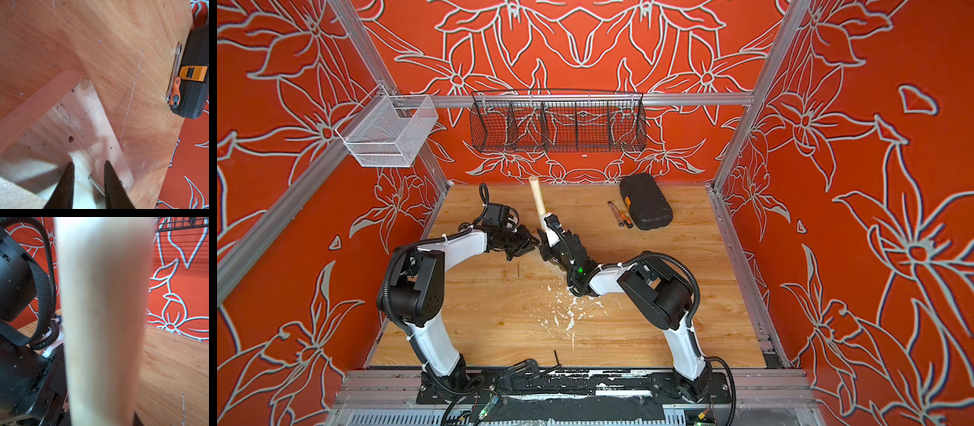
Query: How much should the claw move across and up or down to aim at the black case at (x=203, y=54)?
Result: right by 0.311 metres, then up by 0.050 metres
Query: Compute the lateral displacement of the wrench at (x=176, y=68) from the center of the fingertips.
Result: right by 0.239 metres
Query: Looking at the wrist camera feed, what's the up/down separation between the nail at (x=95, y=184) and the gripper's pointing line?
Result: down by 0.037 metres
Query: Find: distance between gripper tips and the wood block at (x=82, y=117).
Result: about 0.039 metres
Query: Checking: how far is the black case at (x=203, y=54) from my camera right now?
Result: about 0.316 metres
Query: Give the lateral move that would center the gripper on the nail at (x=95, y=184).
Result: right by 0.007 metres
